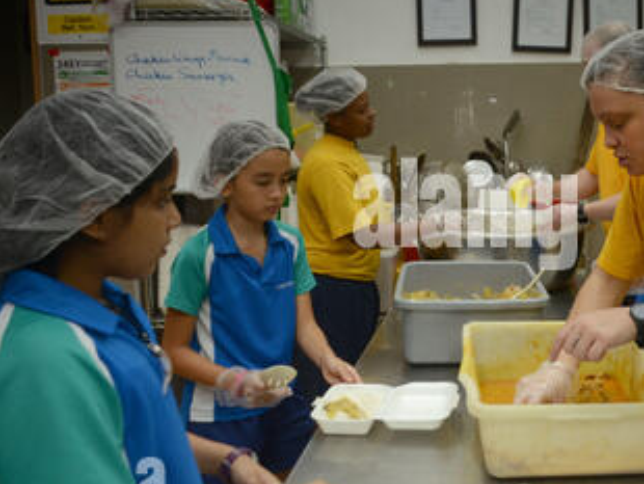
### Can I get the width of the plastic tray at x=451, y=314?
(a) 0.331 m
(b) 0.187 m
a

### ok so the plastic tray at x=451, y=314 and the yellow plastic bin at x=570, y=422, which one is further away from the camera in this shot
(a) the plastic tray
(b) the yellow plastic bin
a

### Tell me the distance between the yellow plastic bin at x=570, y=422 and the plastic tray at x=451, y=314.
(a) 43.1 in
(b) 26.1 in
b

